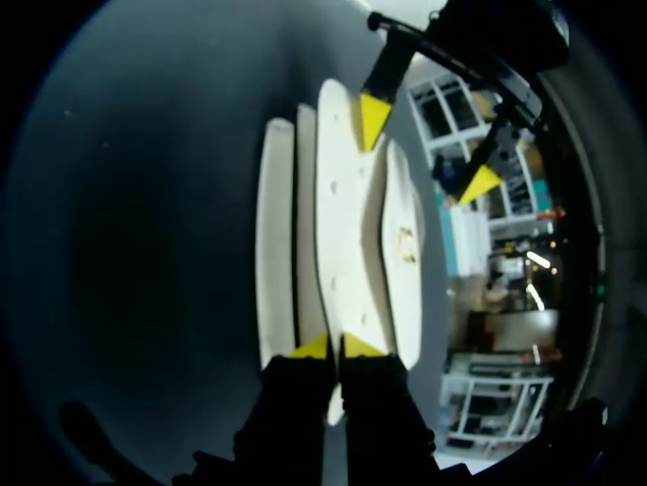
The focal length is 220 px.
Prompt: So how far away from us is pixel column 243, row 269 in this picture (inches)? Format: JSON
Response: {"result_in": 4.9}

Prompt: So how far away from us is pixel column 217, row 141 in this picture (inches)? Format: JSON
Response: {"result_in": 4.7}

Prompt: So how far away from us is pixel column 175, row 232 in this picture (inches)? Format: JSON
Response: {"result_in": 3.9}

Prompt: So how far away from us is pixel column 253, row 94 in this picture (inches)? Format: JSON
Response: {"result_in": 5.6}

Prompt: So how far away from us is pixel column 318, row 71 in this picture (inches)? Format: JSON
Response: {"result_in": 8.0}

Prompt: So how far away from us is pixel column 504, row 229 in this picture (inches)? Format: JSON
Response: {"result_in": 77.9}

